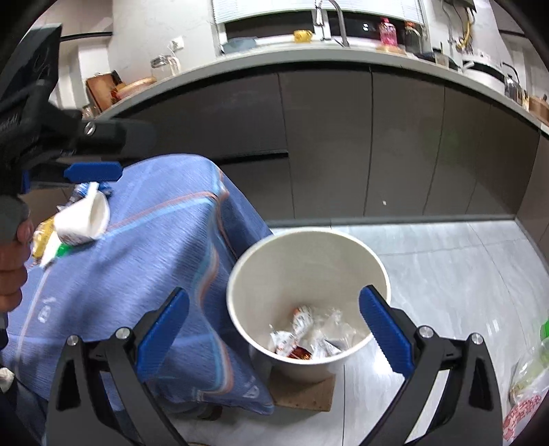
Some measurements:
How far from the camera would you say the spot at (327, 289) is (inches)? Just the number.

14.2

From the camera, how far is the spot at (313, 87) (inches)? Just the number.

23.9

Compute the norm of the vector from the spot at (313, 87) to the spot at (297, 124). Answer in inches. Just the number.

6.1

